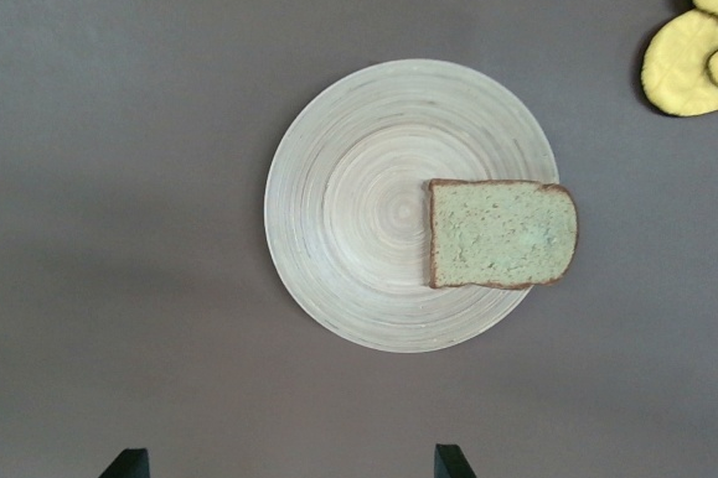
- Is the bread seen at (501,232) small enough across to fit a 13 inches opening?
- Yes.
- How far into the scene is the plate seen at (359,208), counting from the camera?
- 52.2 centimetres.
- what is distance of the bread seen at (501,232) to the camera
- 48.6 centimetres.
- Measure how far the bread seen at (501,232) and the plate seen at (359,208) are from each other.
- 14.9 centimetres.
